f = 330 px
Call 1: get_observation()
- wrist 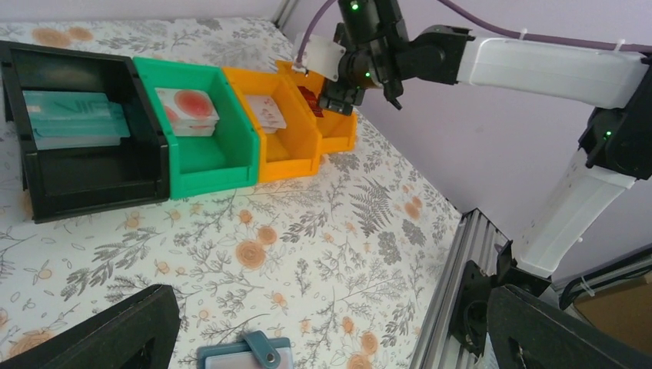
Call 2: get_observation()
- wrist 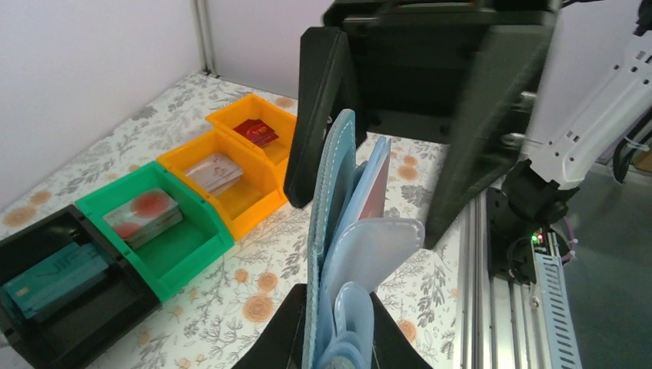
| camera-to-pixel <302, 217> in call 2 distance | 565mm. |
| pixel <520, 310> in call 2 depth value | 482mm. |
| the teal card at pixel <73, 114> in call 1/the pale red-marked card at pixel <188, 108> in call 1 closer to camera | The teal card. |
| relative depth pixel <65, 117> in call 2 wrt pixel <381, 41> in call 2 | 424mm. |
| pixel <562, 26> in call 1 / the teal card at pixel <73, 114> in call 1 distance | 821mm. |
